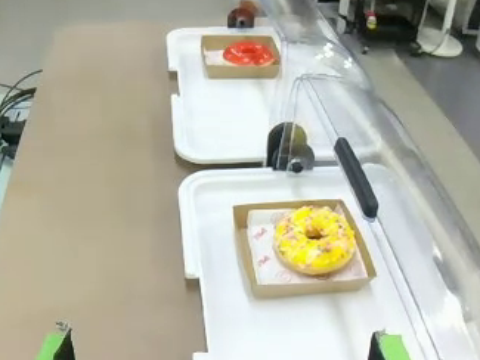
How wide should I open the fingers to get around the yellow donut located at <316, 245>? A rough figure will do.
Approximately 4 inches.
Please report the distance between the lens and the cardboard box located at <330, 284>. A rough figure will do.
The depth is 22 inches.
